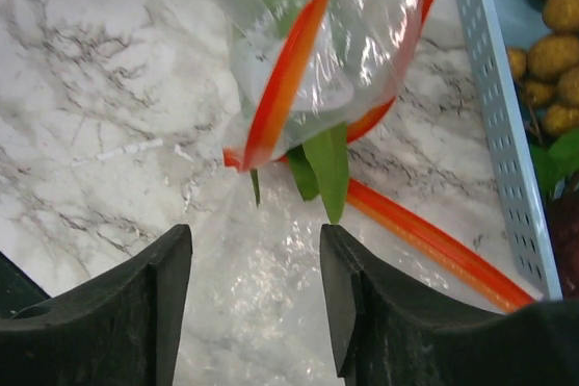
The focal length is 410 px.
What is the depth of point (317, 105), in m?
0.154
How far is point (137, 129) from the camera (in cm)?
33.9
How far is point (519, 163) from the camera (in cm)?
20.8
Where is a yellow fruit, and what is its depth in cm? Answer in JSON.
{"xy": [559, 119], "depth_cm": 22.2}
